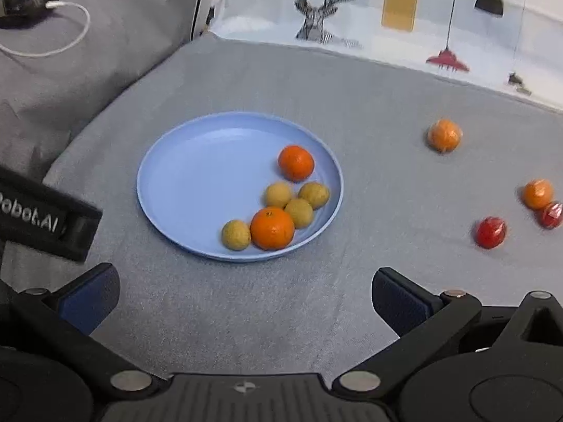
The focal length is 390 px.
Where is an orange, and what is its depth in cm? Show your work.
Pixel: (272, 226)
Edges: (250, 228), (294, 228)
Apparent span = 294 - 250 = 44 px
Actual span ≈ 3.7 cm
Depth = focal length * actual span / apparent span = 390 * 3.7 / 44 = 32.8 cm
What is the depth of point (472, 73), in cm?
57.2
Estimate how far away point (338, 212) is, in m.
0.337
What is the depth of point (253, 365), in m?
0.264
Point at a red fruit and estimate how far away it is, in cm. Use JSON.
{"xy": [491, 231], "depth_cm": 32.1}
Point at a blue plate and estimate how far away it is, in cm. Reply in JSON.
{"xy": [205, 174], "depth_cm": 39.6}
